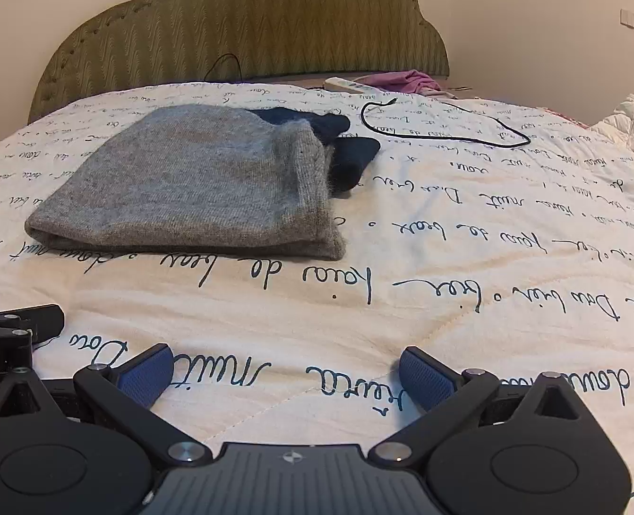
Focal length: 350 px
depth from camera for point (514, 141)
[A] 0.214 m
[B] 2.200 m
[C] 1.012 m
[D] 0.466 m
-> D
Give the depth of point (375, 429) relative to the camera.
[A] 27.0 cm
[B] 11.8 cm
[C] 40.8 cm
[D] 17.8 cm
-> B
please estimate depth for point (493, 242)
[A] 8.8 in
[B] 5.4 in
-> A
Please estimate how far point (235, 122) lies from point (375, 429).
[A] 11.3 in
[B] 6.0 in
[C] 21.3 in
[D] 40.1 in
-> A
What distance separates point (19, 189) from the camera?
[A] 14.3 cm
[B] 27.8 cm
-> B
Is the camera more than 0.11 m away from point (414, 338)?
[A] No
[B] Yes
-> B
